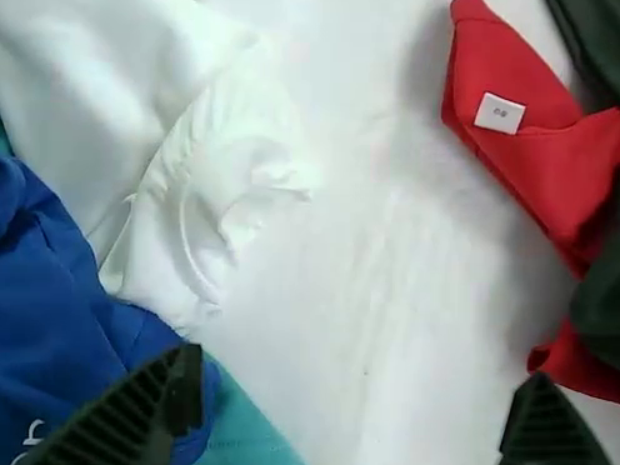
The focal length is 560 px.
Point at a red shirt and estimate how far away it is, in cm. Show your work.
Location: (544, 144)
Edge pixels: (455, 26), (610, 206)
Apparent span = √((610 − 455)² + (206 − 26)²) = 238 px
Real span ≈ 9.4 cm
Depth = focal length × real span ÷ apparent span = 560 × 9.4 ÷ 238 = 22.1 cm
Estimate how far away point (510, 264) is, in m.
0.248
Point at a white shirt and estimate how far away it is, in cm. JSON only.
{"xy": [143, 109], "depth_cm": 22.6}
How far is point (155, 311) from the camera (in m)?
0.229
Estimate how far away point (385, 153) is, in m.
0.251
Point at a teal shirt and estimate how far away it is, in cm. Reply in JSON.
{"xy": [250, 458], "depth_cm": 26.1}
